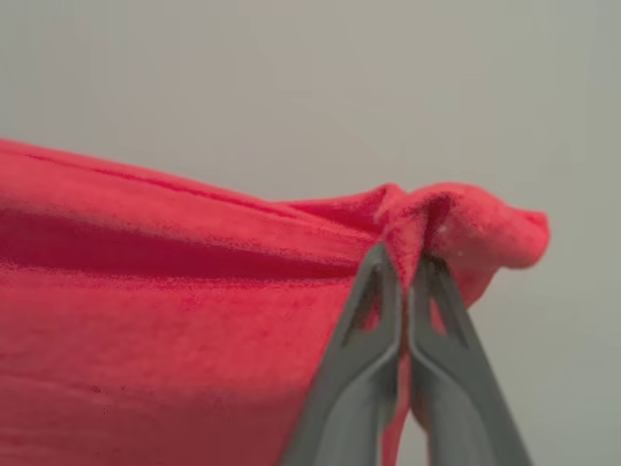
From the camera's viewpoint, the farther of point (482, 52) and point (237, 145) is point (237, 145).
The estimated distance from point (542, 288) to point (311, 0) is 19.4 centimeters.
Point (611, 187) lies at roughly 26.8 centimeters from the camera.
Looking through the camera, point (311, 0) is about 25.7 centimeters away.
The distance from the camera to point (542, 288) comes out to 30.3 centimeters.
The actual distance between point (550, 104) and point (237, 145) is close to 15.8 centimeters.
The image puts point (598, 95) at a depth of 24.8 centimeters.
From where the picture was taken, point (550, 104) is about 25.5 centimeters away.
